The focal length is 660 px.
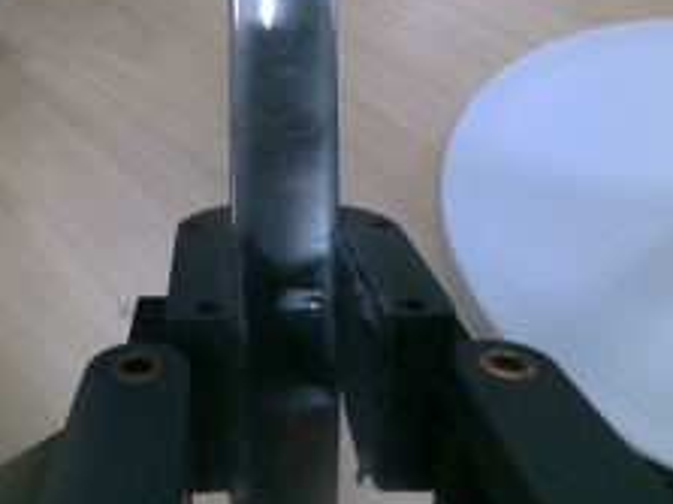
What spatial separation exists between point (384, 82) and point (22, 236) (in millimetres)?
175

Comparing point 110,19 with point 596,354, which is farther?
point 110,19

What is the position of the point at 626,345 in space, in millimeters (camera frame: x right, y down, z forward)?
(88, 29, 222)

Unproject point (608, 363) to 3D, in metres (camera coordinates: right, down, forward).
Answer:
(0.082, 0.034, 0.219)

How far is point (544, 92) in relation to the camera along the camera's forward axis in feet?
0.940

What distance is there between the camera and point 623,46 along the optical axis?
30.1 centimetres

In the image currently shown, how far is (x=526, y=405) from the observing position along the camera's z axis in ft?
0.220

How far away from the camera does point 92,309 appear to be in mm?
239

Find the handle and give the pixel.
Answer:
(282, 89)

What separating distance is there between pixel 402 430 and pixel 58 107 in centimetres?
28.0

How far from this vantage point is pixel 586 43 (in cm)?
30.3

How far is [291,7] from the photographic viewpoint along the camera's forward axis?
0.303ft

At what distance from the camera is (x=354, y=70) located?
1.026 ft

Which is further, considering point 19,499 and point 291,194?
point 291,194

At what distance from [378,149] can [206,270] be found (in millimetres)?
206

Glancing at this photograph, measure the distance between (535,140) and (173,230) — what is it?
147mm

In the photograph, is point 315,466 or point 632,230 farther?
point 632,230

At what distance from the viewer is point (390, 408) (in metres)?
0.080
